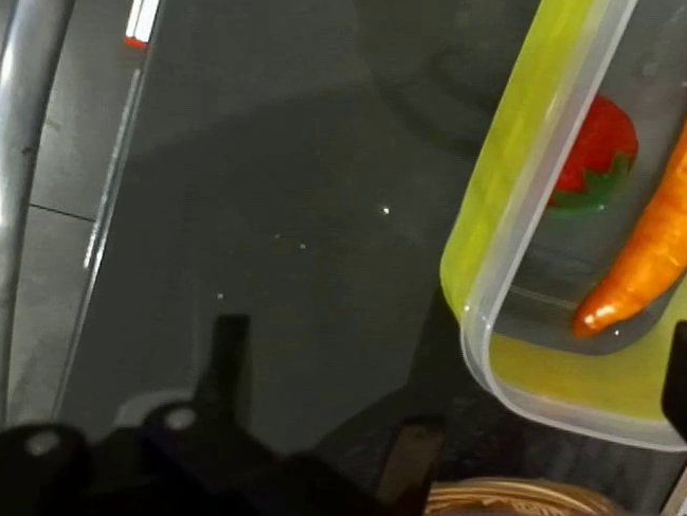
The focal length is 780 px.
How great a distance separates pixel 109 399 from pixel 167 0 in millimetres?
154

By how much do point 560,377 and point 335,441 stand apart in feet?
0.329

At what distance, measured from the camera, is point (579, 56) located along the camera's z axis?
226 mm

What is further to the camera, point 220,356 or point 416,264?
point 416,264

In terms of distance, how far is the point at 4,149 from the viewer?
1.132ft

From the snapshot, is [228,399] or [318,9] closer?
[228,399]

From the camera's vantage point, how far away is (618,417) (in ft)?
0.903

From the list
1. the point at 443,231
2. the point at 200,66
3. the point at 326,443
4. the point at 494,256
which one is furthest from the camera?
the point at 326,443

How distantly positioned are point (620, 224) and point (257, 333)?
0.152 meters

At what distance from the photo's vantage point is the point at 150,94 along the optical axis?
0.876ft

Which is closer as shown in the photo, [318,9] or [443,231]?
[318,9]

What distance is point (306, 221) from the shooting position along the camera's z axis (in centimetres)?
29.3

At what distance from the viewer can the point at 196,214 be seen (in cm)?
28.5

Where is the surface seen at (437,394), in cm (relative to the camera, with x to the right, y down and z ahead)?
(4.0, 5.8, 33.3)

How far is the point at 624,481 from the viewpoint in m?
0.370

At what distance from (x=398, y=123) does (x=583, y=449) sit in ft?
0.589

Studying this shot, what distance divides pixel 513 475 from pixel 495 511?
0.082 m

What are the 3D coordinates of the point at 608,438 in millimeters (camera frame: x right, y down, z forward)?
(89, 61, 264)

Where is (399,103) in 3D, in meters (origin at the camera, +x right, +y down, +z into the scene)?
(0.020, -0.056, 0.283)

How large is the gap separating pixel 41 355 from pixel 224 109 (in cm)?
96.6

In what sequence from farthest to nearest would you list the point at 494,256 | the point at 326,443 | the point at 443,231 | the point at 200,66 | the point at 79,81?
1. the point at 79,81
2. the point at 326,443
3. the point at 443,231
4. the point at 200,66
5. the point at 494,256

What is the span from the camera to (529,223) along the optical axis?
234 millimetres

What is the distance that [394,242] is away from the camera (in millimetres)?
303
